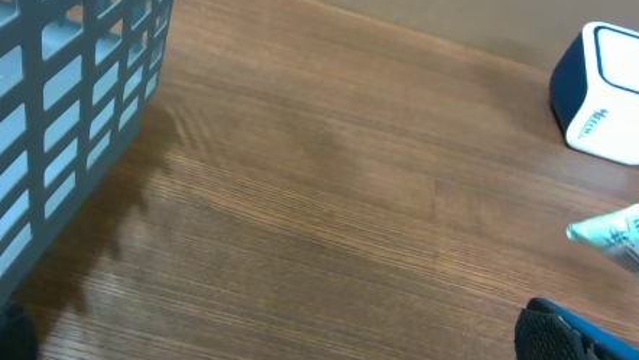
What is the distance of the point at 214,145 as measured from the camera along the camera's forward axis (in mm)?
344

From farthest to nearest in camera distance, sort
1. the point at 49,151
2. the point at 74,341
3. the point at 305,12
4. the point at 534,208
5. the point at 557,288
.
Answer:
the point at 305,12, the point at 534,208, the point at 557,288, the point at 74,341, the point at 49,151

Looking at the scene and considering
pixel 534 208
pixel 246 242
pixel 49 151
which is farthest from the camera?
pixel 534 208

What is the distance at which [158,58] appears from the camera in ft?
0.944

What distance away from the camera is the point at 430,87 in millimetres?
494

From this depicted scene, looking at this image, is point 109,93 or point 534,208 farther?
point 534,208

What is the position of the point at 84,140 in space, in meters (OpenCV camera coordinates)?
(-0.115, -0.019, 0.219)

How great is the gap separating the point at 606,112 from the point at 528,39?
0.175 meters

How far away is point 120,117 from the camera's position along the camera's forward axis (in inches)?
10.32

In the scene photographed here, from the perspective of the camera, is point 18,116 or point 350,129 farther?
point 350,129

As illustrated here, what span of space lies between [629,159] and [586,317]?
223mm

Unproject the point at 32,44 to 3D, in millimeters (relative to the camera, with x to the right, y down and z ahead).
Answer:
(-93, -44, 142)

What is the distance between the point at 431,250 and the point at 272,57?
245 millimetres

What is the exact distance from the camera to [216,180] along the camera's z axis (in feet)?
1.050

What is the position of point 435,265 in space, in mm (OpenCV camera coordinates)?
(76, 56, 319)

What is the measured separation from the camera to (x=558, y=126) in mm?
504

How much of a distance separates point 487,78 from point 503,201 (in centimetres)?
20.7

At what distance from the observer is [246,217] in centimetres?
30.3

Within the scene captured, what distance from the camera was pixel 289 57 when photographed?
46.5cm

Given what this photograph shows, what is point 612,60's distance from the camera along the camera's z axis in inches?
18.43

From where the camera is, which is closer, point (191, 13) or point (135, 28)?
point (135, 28)

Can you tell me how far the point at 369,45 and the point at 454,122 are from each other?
14.0cm

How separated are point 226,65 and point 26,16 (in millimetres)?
296
